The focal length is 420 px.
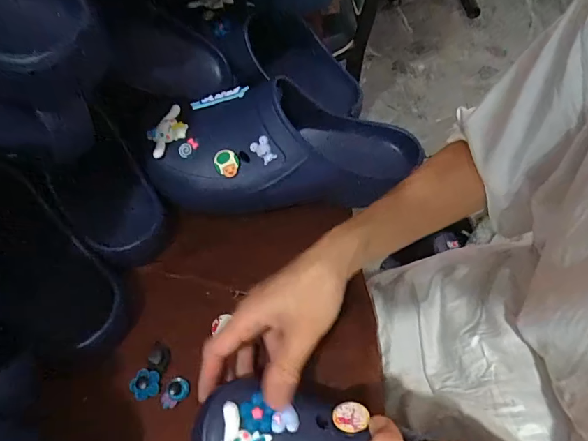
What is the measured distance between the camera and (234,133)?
0.423 metres

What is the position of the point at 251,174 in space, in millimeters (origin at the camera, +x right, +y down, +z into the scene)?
(-43, -47, 425)

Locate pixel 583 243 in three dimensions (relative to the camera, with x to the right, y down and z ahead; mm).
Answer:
(182, 14, 265)

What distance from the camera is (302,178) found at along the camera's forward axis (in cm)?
43.0

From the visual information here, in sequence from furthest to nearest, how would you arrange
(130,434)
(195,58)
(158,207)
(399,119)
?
(399,119), (195,58), (158,207), (130,434)

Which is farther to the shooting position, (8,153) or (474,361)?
(474,361)

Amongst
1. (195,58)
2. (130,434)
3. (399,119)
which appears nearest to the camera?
(130,434)

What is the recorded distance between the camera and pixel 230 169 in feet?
1.397

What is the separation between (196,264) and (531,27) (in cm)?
197.7

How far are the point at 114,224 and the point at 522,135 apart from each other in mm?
370

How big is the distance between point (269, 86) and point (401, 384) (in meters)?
0.332

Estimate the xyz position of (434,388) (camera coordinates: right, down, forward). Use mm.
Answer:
(140, 167, 420)

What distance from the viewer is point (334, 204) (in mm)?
463

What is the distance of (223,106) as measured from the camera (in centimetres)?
44.2

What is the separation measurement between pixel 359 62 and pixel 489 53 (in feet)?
2.896

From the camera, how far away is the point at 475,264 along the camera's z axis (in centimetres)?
47.8

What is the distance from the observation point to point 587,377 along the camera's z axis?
262mm

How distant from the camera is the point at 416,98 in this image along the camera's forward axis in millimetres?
1509

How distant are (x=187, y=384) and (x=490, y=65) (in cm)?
170.1

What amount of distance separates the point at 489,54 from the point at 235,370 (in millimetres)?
1677

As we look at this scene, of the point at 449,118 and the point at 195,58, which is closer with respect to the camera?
the point at 195,58

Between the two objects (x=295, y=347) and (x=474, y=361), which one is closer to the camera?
(x=295, y=347)

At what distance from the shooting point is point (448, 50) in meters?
1.645
